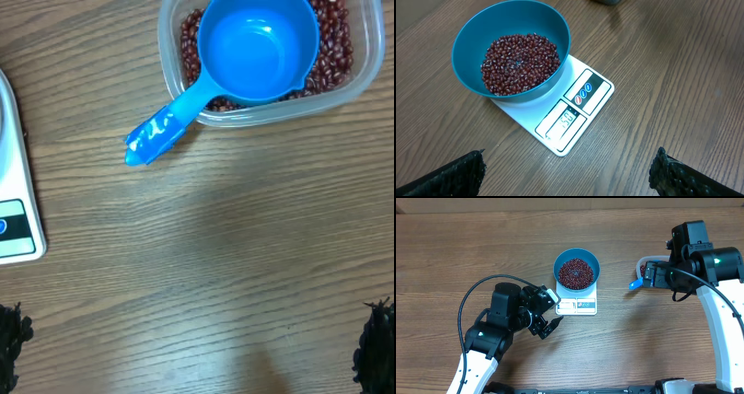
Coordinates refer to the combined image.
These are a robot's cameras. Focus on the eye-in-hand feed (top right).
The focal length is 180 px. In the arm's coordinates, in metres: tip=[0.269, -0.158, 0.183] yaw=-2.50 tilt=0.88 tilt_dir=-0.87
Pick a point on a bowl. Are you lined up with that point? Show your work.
Bowl: pixel (531, 16)
Where the gripper would land if lowered vertically: (578, 171)
Offset right in the image ≈ -0.072 m
Offset up in the image ≈ 0.234 m
Image right, in the arm's axes = (cos(yaw), sin(yaw)) = (cos(-2.50), sin(-2.50)) = (-0.801, -0.598)
Image up, in the arm's axes = (-sin(yaw), cos(yaw)) = (0.598, -0.801)
Move = offset right × image right + offset up × image up = -0.072 × (-0.801, -0.598) + 0.234 × (0.598, -0.801) = (0.198, -0.144) m
Goal = tip + move = (0.269, -0.158) + (0.198, -0.144) = (0.467, -0.302) m
Distance to move = √(0.198² + (-0.144)²) = 0.245 m
Lined up (within 0.02 m)? 0.245 ≥ 0.02, so no
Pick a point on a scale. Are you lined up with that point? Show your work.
Scale: pixel (583, 93)
Where the gripper would land if lowered vertically: (578, 171)
Offset right in the image ≈ 0.009 m
Offset up in the image ≈ 0.121 m
Image right, in the arm's axes = (cos(yaw), sin(yaw)) = (cos(-2.50), sin(-2.50)) = (-0.801, -0.598)
Image up, in the arm's axes = (-sin(yaw), cos(yaw)) = (0.598, -0.801)
Move = offset right × image right + offset up × image up = 0.009 × (-0.801, -0.598) + 0.121 × (0.598, -0.801) = (0.065, -0.102) m
Goal = tip + move = (0.269, -0.158) + (0.065, -0.102) = (0.334, -0.260) m
Distance to move = √(0.065² + (-0.102)²) = 0.121 m
Lined up (within 0.02 m)? 0.121 ≥ 0.02, so no
